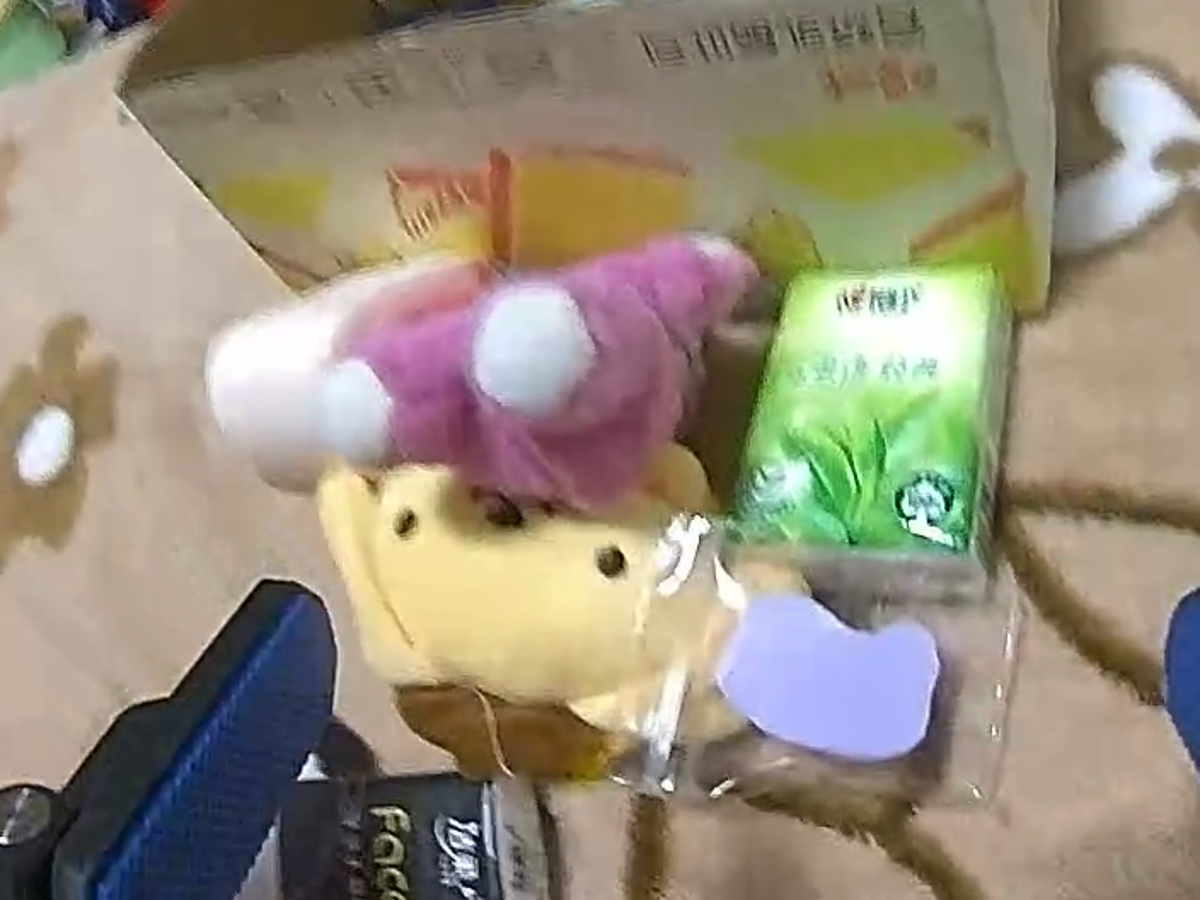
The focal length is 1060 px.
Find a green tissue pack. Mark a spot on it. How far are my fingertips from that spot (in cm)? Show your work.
Where the fingertips would meet: at (760, 587), depth ≈ 12.9 cm
Green tissue pack: at (873, 445), depth ≈ 21.6 cm
Ahead = object depth - fingertip depth = 21.6 - 12.9 = 8.7 cm
Right of the fingertips ≈ 2.4 cm
Down from the fingertips ≈ -0.6 cm
Distance = √(ahead² + right² + down²) = √(8.7² + 2.4² + (-0.6)²) = 9.0 cm
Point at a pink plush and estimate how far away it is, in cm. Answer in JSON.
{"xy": [551, 391], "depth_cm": 16.9}
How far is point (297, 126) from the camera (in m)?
0.249
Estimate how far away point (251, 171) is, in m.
0.271
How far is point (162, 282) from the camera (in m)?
0.376
